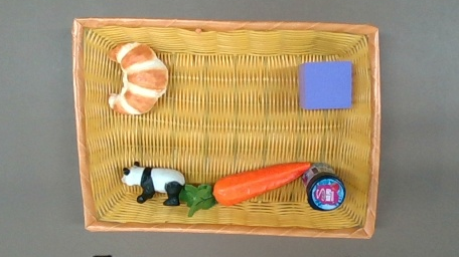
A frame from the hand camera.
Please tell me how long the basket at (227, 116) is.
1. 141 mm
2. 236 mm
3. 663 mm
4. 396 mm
4
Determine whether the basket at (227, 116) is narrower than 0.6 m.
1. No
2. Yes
2
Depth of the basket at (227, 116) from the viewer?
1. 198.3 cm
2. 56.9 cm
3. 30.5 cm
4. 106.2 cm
2
